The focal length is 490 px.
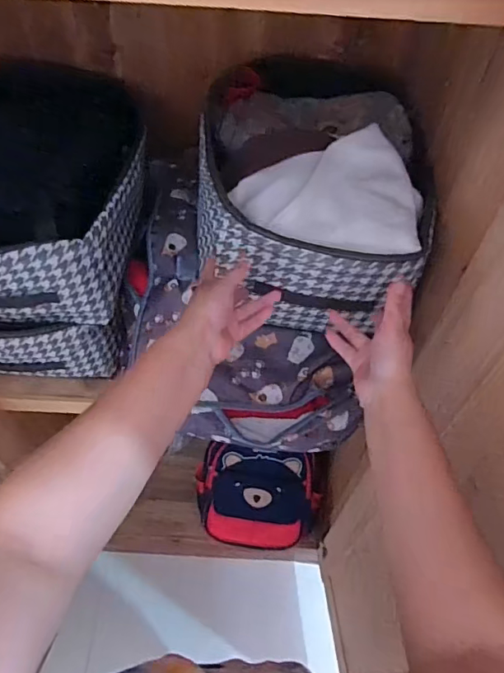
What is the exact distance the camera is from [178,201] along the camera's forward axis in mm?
827

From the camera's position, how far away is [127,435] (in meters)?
0.41

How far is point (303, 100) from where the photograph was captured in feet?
2.72

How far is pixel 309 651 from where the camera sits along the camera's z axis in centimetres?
125.8

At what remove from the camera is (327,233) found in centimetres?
57.2

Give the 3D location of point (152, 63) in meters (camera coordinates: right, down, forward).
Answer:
(-0.176, -0.485, 0.872)

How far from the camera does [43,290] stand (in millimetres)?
647

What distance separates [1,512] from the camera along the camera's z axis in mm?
341

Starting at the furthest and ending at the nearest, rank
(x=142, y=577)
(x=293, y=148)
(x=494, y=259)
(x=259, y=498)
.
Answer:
(x=142, y=577) → (x=259, y=498) → (x=293, y=148) → (x=494, y=259)

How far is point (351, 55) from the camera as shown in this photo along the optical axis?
807mm

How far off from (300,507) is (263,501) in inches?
3.71

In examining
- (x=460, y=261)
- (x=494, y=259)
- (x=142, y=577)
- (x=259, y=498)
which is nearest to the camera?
(x=494, y=259)

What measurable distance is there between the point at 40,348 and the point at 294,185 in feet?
1.44

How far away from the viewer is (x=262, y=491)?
4.087ft

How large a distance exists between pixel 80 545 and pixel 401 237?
1.459 ft

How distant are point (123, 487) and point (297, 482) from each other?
0.90 meters

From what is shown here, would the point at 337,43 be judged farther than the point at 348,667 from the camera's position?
No

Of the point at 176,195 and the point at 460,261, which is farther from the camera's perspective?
the point at 176,195

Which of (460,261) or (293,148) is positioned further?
(293,148)

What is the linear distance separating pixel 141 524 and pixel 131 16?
3.872 feet

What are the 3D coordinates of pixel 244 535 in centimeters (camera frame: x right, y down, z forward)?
(-2.0, 50.1, 123.8)

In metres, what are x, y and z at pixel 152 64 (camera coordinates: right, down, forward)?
(-0.176, -0.482, 0.873)

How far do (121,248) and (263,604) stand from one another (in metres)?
1.10
